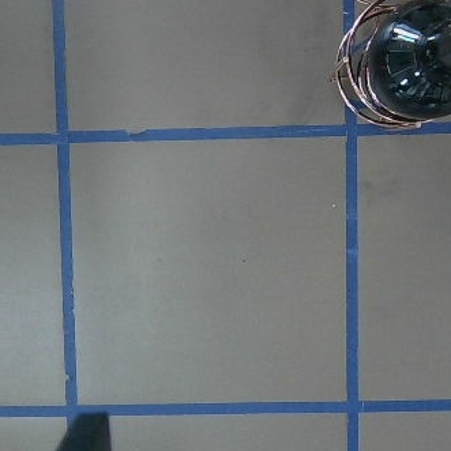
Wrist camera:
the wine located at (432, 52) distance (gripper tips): 23.5 cm
